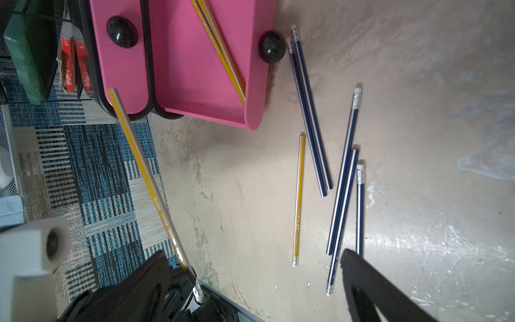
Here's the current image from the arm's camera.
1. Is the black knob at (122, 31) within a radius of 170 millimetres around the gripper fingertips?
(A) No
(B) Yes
A
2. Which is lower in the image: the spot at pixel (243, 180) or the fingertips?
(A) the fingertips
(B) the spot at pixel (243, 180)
A
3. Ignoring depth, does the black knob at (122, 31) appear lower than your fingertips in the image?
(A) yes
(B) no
B
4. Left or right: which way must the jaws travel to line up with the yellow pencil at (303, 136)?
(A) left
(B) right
B
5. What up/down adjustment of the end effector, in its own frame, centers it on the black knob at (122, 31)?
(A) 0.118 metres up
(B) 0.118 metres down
A
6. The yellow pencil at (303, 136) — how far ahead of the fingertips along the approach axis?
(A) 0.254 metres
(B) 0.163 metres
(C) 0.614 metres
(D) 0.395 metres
B
